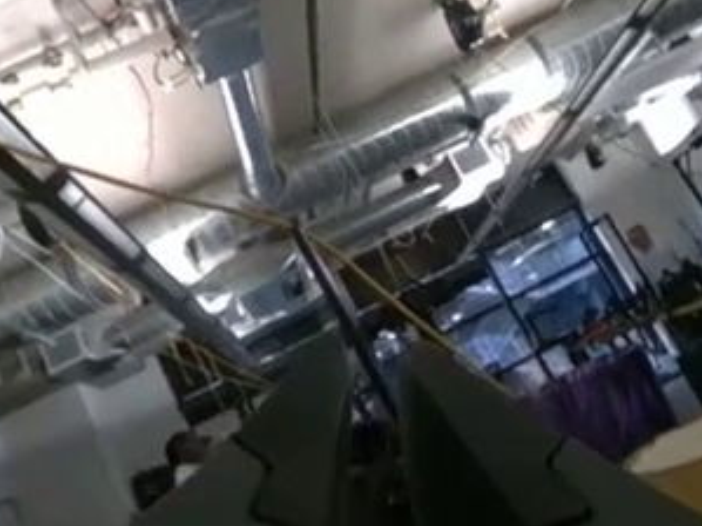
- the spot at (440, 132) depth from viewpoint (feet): 17
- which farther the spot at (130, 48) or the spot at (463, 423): spot at (130, 48)
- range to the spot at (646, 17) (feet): 15
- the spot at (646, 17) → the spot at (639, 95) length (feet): 5
